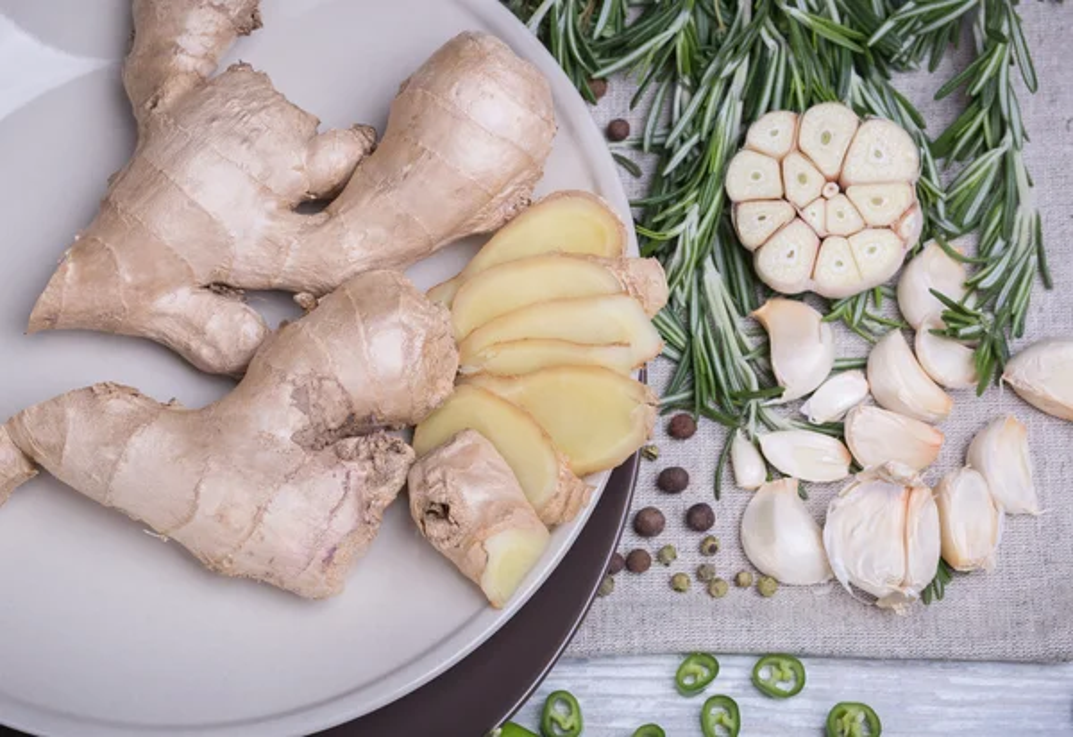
In this image, is the garlic bulb at column 825, row 199 narrower than 3 centimeters?
=> Nope.
how long the sliced ginger piece at column 553, row 285 is, in centimetres? Number only.
=> 5.2
Would a 1 centimeter slot accommodate the ginger root at column 476, row 514 widthwise?
=> Nope.
